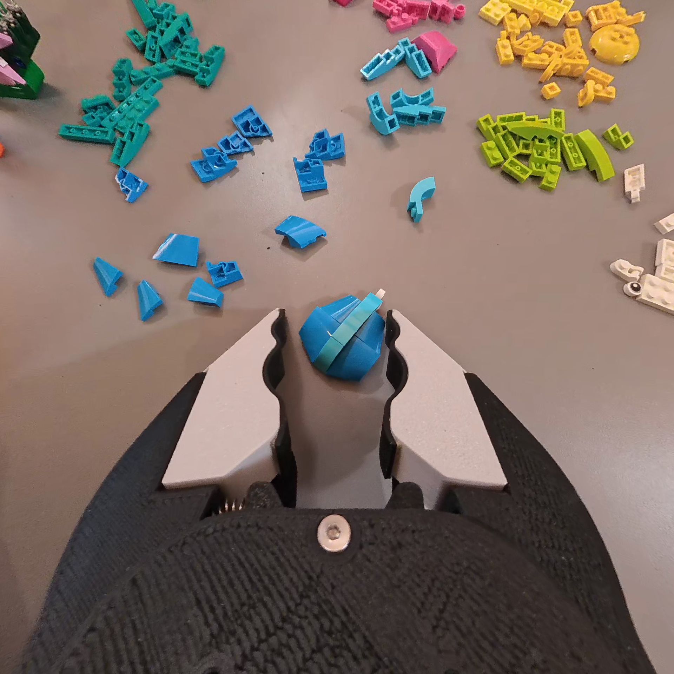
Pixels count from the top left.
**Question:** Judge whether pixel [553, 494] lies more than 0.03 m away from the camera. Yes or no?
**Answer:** Yes.

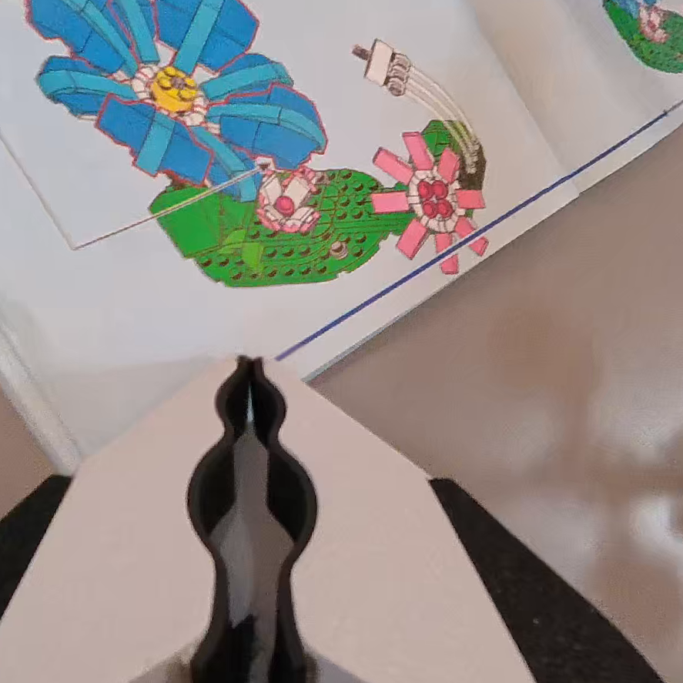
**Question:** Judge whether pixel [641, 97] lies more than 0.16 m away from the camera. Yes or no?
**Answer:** Yes.

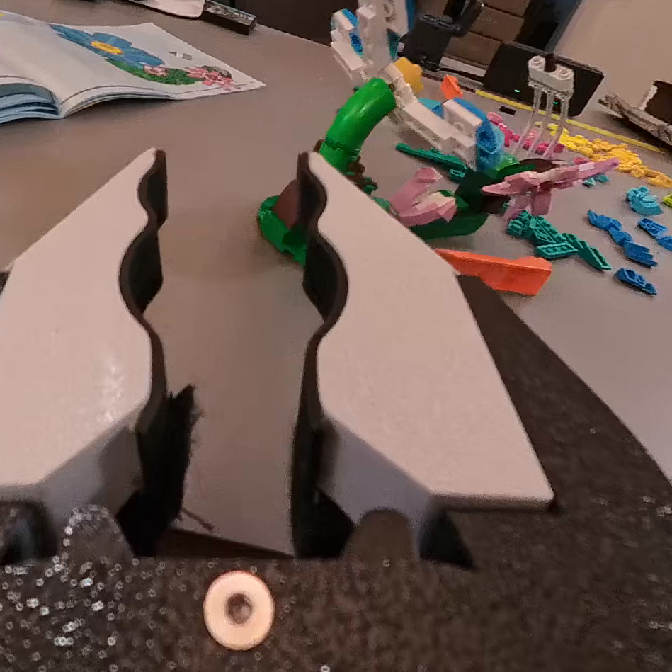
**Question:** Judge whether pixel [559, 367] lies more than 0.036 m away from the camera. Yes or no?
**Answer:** Yes.

